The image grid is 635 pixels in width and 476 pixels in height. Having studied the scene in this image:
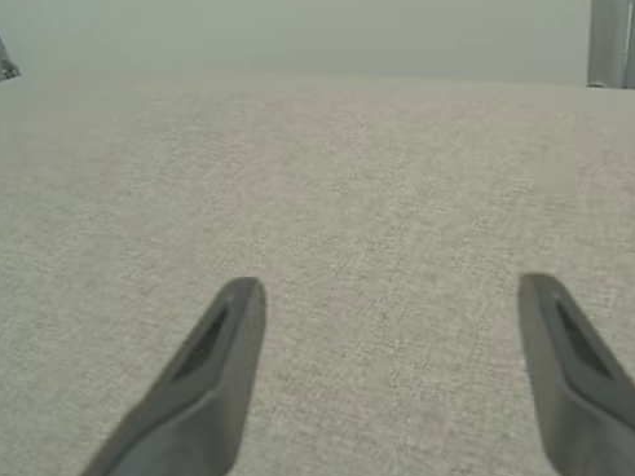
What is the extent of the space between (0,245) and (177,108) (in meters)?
0.157

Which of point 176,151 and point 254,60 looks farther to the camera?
point 254,60

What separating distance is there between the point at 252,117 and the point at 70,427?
0.234 meters

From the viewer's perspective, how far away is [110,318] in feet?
0.893

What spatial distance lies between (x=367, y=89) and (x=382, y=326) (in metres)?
0.220

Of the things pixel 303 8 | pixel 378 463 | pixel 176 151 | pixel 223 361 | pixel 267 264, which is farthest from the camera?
pixel 303 8

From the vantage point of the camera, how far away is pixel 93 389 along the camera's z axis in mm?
241

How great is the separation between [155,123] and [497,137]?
22.5cm

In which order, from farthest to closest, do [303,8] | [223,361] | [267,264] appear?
[303,8] → [267,264] → [223,361]

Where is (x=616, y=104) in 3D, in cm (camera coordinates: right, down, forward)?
(16.0, -7.2, 33.1)

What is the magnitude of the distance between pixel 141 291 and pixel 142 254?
28mm

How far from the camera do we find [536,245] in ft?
0.818

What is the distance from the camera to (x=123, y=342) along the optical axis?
0.852 ft

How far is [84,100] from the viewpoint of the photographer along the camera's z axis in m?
0.497

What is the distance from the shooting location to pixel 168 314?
0.878ft

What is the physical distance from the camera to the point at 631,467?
0.071 meters

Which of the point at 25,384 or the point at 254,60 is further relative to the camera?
the point at 254,60

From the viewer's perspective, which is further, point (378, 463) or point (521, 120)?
point (521, 120)

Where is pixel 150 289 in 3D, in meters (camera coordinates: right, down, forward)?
(-0.072, 0.022, 0.283)

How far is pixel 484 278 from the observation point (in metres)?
0.243

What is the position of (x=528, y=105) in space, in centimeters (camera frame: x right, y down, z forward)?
(11.8, -7.4, 35.2)

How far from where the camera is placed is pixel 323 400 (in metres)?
0.218

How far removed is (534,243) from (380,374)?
0.279 feet
